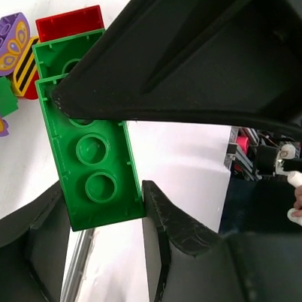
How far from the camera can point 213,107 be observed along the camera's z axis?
0.336ft

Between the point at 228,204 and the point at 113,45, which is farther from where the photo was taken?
the point at 228,204

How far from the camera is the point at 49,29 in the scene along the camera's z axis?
136 millimetres

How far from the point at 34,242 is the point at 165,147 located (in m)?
0.500

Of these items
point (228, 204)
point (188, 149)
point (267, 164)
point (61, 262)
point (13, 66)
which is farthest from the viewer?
point (267, 164)

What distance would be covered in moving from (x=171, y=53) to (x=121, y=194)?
0.061 meters

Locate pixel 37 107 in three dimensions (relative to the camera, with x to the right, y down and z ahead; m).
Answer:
(-0.124, -0.047, 0.310)

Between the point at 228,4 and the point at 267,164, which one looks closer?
the point at 228,4

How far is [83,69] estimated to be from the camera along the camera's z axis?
10.4cm

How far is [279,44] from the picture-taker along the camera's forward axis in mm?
95

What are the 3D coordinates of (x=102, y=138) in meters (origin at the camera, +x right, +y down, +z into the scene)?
(-0.020, -0.005, 0.119)

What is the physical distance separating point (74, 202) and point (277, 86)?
87 millimetres

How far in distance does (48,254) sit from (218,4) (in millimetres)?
94

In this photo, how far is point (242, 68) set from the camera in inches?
3.84

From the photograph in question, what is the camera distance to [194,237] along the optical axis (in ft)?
0.257

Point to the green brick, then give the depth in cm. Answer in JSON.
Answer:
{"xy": [95, 162], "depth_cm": 12.0}

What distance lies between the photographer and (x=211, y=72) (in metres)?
0.099

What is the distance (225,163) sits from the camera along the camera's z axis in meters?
0.917
